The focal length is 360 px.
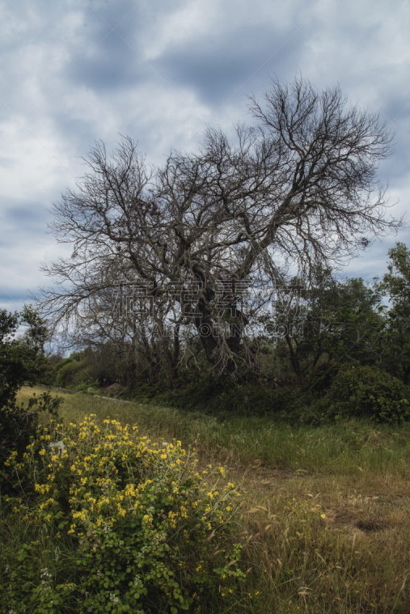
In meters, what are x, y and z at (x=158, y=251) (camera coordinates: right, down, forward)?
(-1.26, -1.54, 9.88)

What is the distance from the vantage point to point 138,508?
268 centimetres

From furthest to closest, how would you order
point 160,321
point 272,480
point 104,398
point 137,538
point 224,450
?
point 104,398 → point 160,321 → point 224,450 → point 272,480 → point 137,538

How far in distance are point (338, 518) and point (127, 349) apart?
736 centimetres

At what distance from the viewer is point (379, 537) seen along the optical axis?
3.13 metres

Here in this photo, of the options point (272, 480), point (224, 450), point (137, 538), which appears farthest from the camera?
point (224, 450)

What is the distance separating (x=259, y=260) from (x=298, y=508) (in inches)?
243

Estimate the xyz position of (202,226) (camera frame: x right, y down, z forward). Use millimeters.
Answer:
(-65, -2159, 9689)

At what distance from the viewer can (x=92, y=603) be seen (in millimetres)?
2098

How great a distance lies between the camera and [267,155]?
10238 millimetres

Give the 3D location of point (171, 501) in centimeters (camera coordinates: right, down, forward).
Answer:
(-26, 147, 270)

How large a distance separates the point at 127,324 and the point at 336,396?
567cm

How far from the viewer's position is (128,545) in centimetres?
239

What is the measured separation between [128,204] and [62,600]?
8.83 metres

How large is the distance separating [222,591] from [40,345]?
12.5 feet

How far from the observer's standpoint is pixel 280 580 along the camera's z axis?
2.63 metres

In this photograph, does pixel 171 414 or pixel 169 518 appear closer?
pixel 169 518

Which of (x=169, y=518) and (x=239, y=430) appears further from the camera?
(x=239, y=430)

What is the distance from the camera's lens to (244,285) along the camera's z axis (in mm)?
9364

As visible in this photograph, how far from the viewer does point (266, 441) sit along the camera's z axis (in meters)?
6.69

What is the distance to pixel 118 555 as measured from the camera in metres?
2.41

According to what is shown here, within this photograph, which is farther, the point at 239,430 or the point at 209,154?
the point at 209,154

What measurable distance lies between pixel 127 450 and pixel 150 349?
718cm
